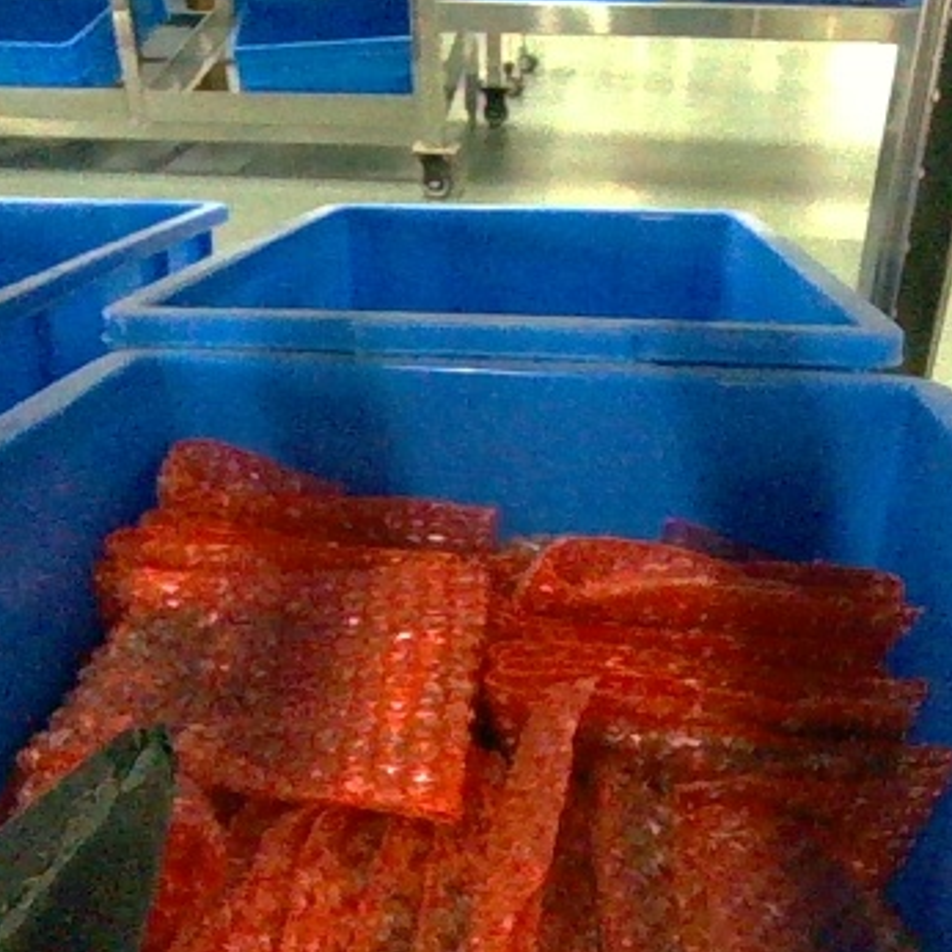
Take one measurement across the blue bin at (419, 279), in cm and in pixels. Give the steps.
Actual span ~ 35.9 cm
Opposite edges: (181, 273), (855, 292)
Span in the image = sqrt((855 - 181)**2 + (292 - 273)**2) = 674 px
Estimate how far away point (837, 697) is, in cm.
37.0
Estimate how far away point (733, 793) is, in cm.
36.0
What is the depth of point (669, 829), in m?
0.346
